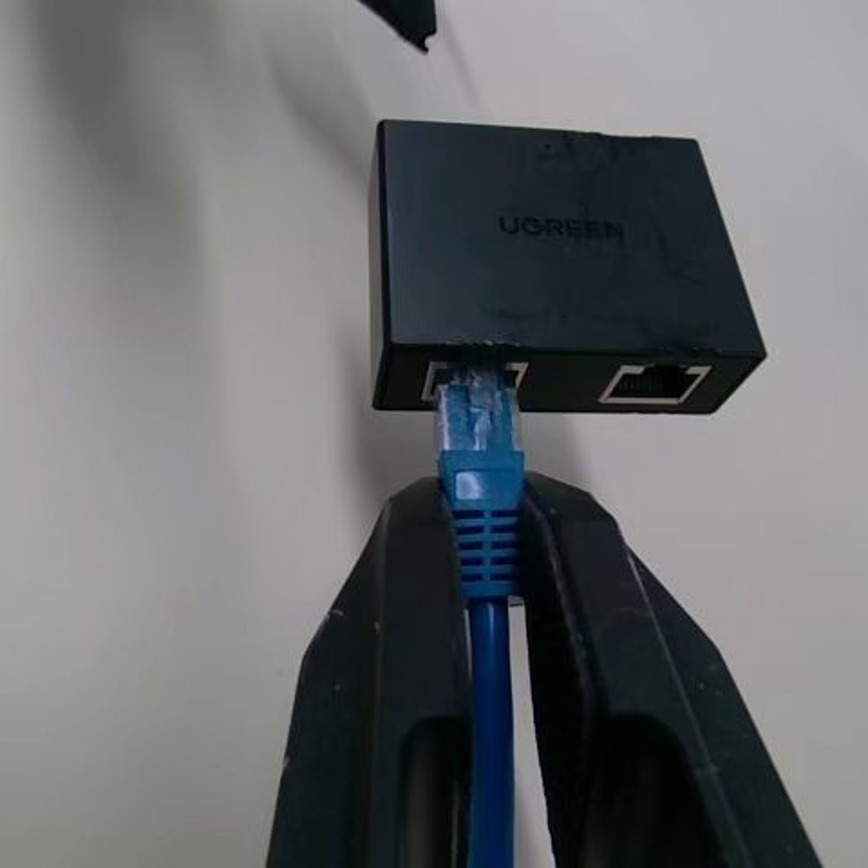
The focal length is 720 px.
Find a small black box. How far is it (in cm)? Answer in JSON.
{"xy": [568, 257], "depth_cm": 10.3}
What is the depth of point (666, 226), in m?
0.108
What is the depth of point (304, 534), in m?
0.138
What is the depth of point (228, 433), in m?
0.143
